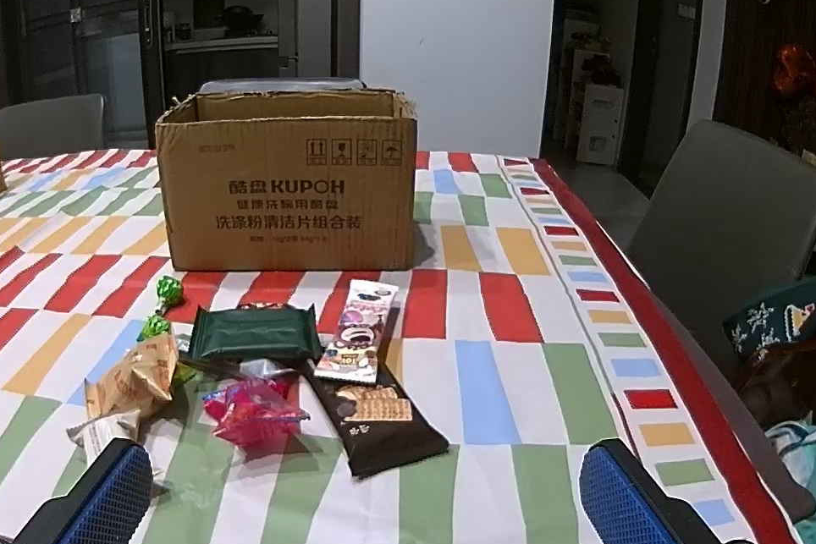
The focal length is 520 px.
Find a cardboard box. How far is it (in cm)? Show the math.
Location: (267, 178)
Edge pixels: (161, 180), (413, 180)
Span in the image = 413 - 161 = 252 px
Actual span: about 22.9 cm
Depth = focal length * actual span / span in the image = 520 * 22.9 / 252 = 47.3 cm
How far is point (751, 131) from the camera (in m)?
2.074
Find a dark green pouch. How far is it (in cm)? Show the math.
Location: (239, 332)
Edge pixels: (191, 334), (317, 334)
Span in the image = 317 - 191 = 126 px
Actual span: about 9.1 cm
Depth = focal length * actual span / span in the image = 520 * 9.1 / 126 = 37.6 cm
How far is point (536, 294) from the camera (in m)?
0.471
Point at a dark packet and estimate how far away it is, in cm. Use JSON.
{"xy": [375, 442], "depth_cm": 29.4}
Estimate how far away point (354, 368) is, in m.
0.341
